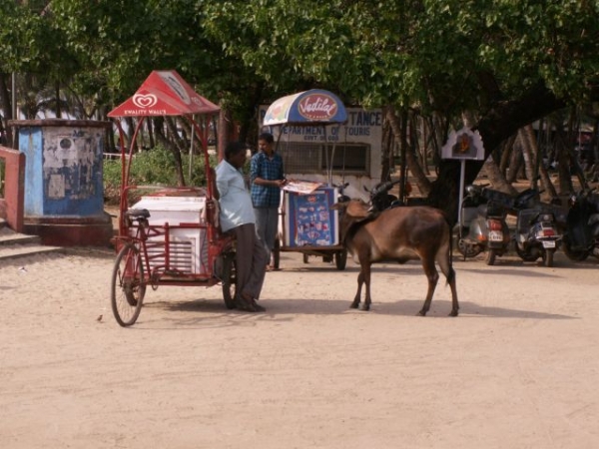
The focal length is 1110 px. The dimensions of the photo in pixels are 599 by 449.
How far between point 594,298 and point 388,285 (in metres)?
2.38

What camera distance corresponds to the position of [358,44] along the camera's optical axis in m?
15.4

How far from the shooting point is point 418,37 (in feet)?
50.2

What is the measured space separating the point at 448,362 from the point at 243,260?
2831mm

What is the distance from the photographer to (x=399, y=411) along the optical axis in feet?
22.9

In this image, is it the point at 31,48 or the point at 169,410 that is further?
the point at 31,48

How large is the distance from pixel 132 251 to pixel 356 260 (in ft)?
7.79

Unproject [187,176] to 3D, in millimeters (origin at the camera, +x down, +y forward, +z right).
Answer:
(-1233, 28328, -2859)

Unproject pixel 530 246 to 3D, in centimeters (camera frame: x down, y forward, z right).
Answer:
(33, 1627, 338)

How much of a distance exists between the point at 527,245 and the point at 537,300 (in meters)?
4.18

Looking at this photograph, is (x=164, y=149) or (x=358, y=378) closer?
(x=358, y=378)

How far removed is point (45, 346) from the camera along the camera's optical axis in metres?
8.91

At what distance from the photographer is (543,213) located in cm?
1620

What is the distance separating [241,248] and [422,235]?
1.75 m

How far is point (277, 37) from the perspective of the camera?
15.8m

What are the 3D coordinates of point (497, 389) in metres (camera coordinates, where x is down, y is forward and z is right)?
(1.13, 7.62, 1.36)

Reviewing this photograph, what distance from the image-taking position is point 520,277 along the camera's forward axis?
14531mm

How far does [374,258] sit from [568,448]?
490 centimetres

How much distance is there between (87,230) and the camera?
1545cm

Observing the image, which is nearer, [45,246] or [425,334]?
[425,334]

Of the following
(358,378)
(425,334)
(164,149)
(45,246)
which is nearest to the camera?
(358,378)

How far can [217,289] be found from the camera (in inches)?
496

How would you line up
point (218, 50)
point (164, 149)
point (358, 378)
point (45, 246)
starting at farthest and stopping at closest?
point (164, 149) → point (218, 50) → point (45, 246) → point (358, 378)
